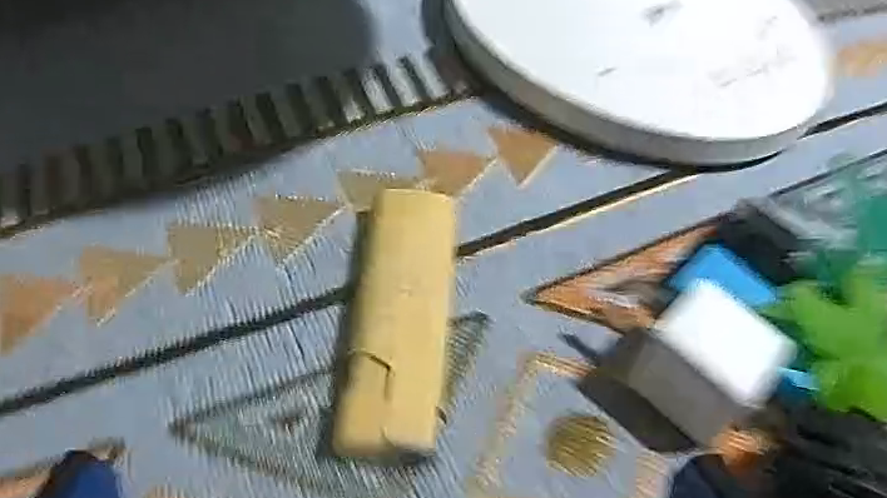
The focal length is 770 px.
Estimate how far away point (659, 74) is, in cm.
25.0
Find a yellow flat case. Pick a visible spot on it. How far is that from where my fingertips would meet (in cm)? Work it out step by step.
Where the fingertips would meet: at (386, 452), depth ≈ 13.1 cm
Yellow flat case: at (396, 342), depth ≈ 18.5 cm
Forward = object depth - fingertip depth = 18.5 - 13.1 = 5.4 cm
Right of the fingertips ≈ 0.2 cm
Down from the fingertips ≈ -1.3 cm
Straight-line distance = √(forward² + right² + down²) = √(5.4² + 0.2² + (-1.3)²) = 5.6 cm
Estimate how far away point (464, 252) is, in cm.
21.9
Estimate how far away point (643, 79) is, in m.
0.248
